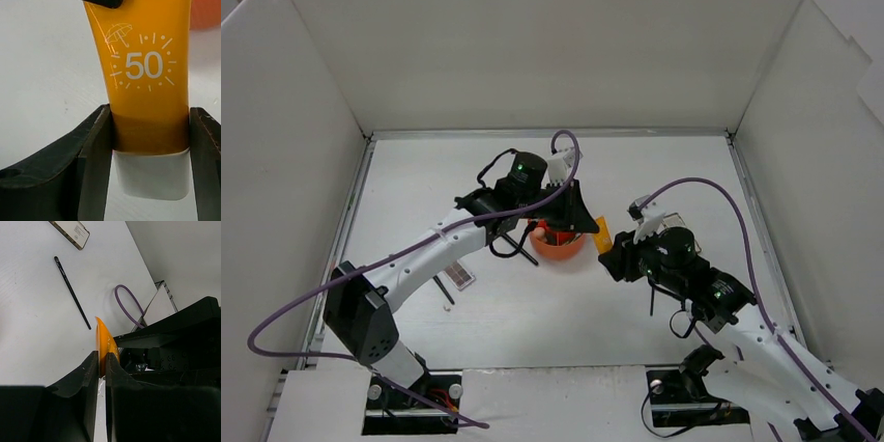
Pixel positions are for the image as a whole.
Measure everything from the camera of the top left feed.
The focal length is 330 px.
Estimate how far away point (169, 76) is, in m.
0.129
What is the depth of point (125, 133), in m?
0.137
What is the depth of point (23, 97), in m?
0.397
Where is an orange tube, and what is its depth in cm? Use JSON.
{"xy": [147, 48], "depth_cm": 12.4}
